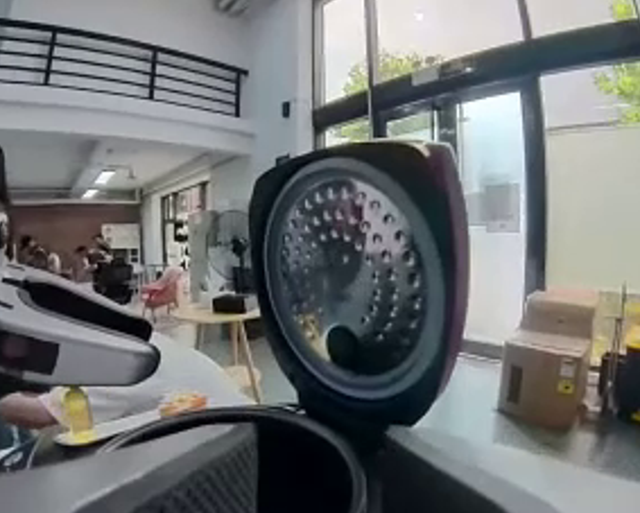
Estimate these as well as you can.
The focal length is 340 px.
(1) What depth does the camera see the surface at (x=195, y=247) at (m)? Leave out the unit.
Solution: 5.03
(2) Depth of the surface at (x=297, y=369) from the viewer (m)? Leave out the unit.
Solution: 0.38
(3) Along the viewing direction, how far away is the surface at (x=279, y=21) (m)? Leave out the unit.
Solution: 4.16
